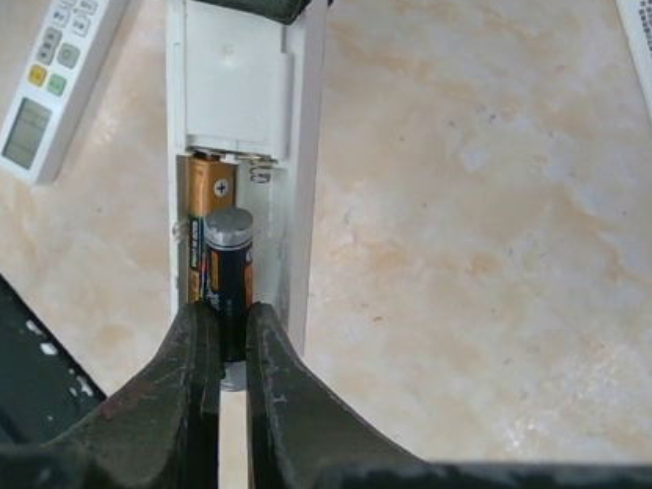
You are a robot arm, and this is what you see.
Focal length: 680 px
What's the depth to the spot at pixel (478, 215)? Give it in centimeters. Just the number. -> 35.2
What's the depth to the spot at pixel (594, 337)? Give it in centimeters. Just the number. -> 34.8
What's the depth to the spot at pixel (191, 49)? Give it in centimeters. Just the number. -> 13.0
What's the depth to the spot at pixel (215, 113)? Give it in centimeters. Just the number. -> 13.5
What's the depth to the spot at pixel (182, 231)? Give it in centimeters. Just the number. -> 14.6
